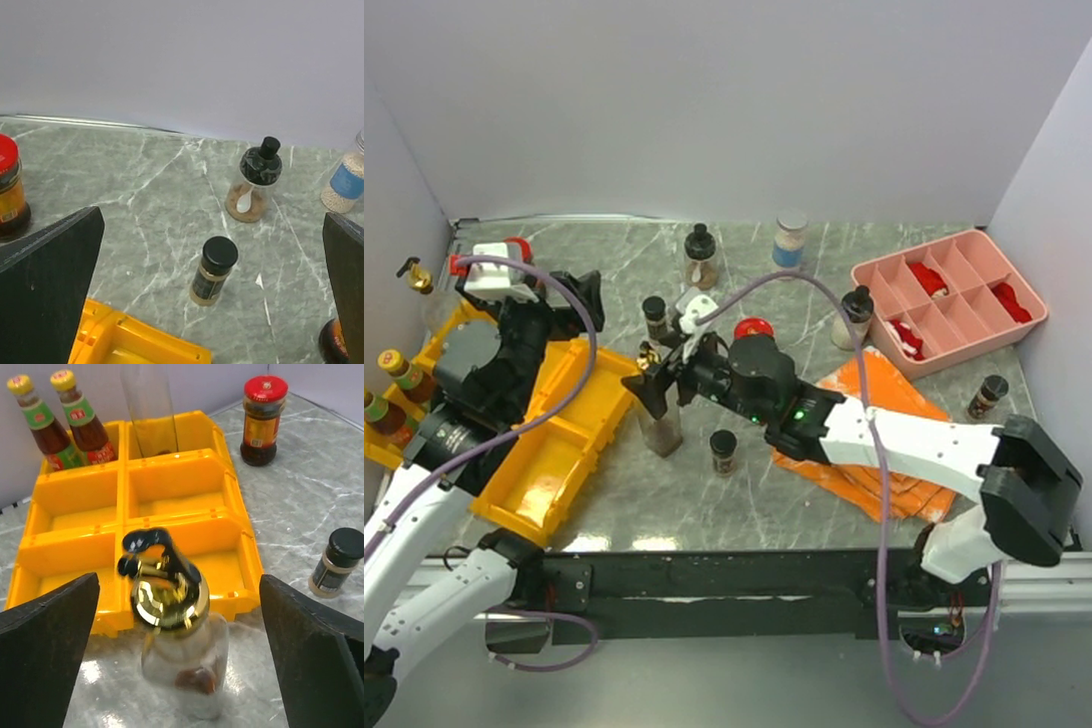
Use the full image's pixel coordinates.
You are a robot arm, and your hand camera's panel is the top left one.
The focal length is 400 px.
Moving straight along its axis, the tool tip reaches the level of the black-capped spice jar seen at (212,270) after 12cm.
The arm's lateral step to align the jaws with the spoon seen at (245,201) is 3cm to the right.
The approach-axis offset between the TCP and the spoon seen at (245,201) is 26cm.
